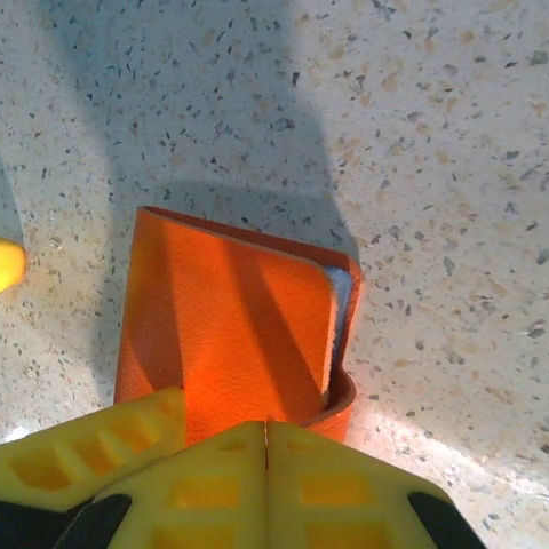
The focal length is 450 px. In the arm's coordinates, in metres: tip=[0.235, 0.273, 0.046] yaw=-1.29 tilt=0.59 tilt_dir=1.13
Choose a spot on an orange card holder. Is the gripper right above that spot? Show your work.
Orange card holder: pixel (238, 317)
Going straight down, the gripper lands at: (303, 413)
Error right in the picture ≈ -0.017 m
Error up in the picture ≈ 0.024 m
Picture right, in the arm's axes = (cos(yaw), sin(yaw)) = (cos(-1.29), sin(-1.29)) = (0.277, -0.961)
Picture up, in the arm's axes = (-sin(yaw), cos(yaw)) = (0.961, 0.277)
Move = error right × picture right + error up × picture up = -0.017 × (0.277, -0.961) + 0.024 × (0.961, 0.277) = (0.018, 0.023) m
Target = tip + move = (0.235, 0.273) + (0.018, 0.023) = (0.253, 0.296) m
Distance to move = √(0.018² + 0.023²) = 0.029 m
Lined up (within 0.02 m)? 0.029 ≥ 0.02, so no
